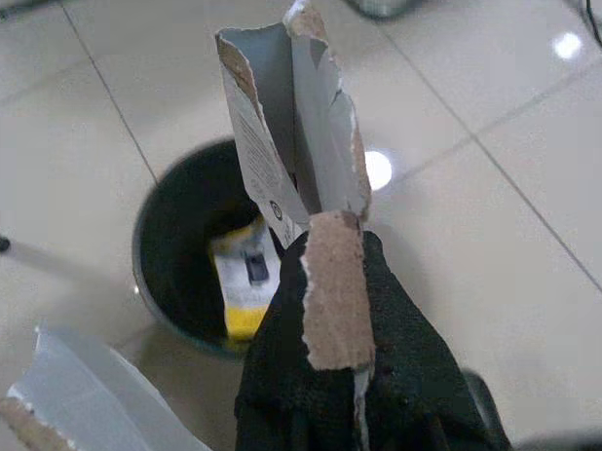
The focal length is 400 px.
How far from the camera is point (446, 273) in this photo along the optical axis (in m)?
0.66

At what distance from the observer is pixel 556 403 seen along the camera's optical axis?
0.59 meters

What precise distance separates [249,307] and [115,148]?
1.393ft

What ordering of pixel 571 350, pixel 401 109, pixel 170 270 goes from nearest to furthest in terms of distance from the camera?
pixel 170 270 → pixel 571 350 → pixel 401 109

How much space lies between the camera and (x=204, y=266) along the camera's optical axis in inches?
23.61

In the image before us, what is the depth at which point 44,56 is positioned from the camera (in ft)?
2.64

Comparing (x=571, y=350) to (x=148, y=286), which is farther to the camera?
(x=571, y=350)

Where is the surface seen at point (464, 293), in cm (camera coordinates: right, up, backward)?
(26.7, -11.2, -64.7)

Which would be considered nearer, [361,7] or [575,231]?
[575,231]

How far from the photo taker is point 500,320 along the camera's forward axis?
63.2 centimetres

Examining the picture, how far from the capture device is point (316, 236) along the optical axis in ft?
0.22

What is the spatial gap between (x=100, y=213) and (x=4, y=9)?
0.53 meters

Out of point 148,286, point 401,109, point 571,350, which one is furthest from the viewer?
point 401,109

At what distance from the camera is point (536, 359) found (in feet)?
2.01

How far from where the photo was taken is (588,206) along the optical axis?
70.2 cm

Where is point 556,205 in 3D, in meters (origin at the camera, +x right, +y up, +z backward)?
(0.456, 0.037, -0.701)

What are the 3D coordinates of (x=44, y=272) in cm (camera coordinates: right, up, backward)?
(-42.9, -7.8, -65.7)

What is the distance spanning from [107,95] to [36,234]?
29.4 cm

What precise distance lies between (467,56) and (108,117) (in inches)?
28.36

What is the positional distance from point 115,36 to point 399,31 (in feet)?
1.94

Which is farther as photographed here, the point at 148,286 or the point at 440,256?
the point at 440,256

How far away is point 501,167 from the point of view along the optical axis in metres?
0.73

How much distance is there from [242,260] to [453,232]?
0.36 m
